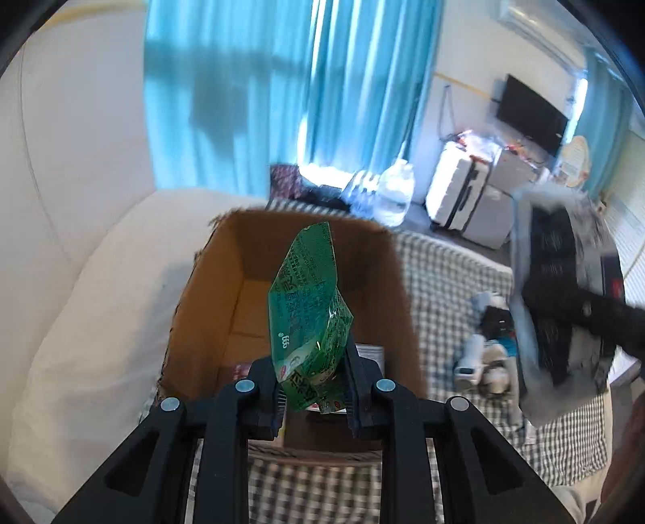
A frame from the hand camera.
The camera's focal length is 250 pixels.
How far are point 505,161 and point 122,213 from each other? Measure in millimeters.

1998 mm

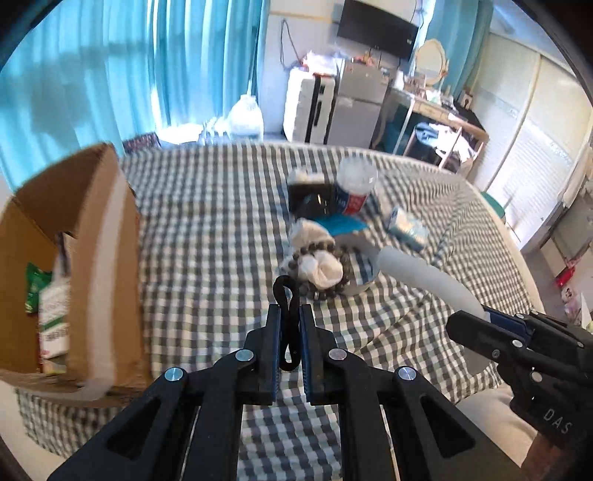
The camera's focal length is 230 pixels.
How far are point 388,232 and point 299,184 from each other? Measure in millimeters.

167 mm

